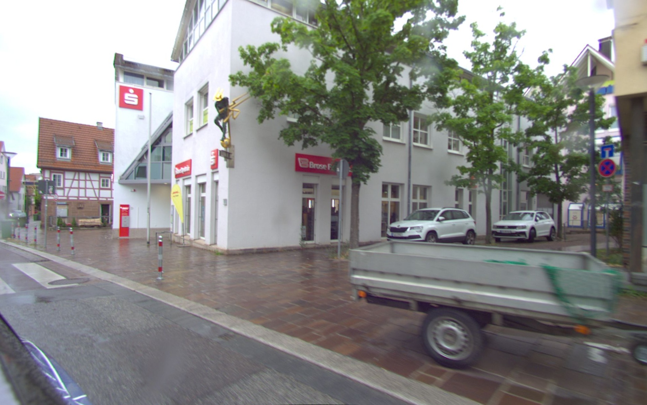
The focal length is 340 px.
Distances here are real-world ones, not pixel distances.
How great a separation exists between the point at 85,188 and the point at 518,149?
3823cm

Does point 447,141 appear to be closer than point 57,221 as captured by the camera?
Yes

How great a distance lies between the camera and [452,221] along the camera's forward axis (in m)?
13.1

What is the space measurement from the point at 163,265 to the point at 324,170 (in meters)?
12.8

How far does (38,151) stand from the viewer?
105ft

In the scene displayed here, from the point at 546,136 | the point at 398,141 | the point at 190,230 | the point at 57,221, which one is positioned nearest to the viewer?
the point at 190,230

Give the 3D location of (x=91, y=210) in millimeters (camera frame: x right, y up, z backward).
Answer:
(-22676, -855, -33637)

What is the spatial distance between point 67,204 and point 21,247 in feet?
62.3

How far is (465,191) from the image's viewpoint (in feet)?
62.2

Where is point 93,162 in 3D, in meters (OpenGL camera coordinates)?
(-22.99, 3.86, -34.43)

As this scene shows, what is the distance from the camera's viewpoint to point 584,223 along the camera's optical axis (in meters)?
30.6

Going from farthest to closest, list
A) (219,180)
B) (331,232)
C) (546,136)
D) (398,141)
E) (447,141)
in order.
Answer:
(546,136), (447,141), (398,141), (331,232), (219,180)

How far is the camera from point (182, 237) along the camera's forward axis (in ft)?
52.1

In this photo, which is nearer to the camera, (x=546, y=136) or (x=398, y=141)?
(x=398, y=141)

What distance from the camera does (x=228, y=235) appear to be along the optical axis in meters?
10.9

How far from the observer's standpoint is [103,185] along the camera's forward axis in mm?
37697

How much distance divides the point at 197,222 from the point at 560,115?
831 inches

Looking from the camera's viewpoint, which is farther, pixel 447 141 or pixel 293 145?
pixel 447 141

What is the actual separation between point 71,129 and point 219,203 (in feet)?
109

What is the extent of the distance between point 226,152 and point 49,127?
34164mm

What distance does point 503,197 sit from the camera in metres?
21.9

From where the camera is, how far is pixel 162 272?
2018 centimetres

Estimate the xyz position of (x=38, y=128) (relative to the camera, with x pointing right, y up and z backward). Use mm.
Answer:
(-27896, 7017, -33549)
